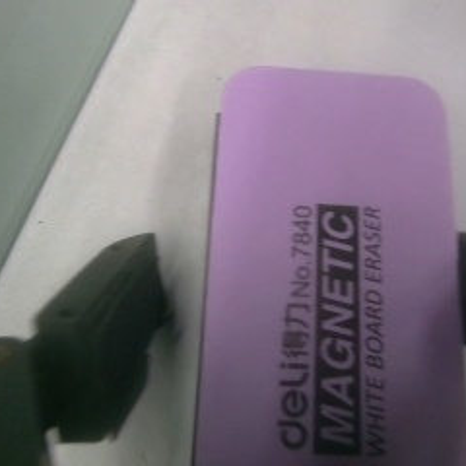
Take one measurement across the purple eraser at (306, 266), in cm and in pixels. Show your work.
Actual span: about 4.6 cm
Edges: (208, 266), (455, 266)
Span in pixels = 455 - 208 = 247 px
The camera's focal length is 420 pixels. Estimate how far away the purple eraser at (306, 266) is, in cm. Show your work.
Depth = focal length * actual span / span in pixels = 420 * 4.6 / 247 = 7.8 cm
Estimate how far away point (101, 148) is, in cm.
11.7
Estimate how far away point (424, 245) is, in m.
0.085
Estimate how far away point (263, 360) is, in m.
0.079
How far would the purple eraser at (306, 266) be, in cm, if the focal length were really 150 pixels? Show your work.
Depth = focal length * actual span / span in pixels = 150 * 4.6 / 247 = 2.8 cm
